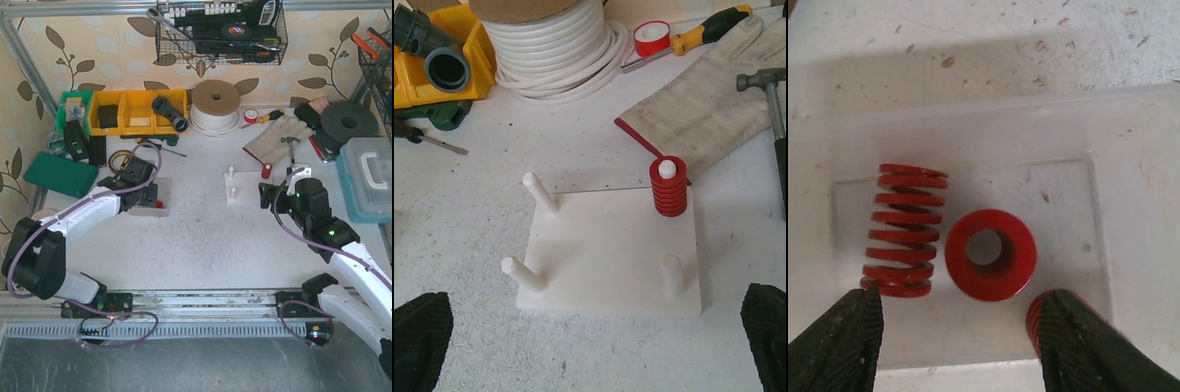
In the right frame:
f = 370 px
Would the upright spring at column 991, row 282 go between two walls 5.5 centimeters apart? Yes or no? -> Yes
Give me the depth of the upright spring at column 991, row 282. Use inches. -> ~4.6 inches
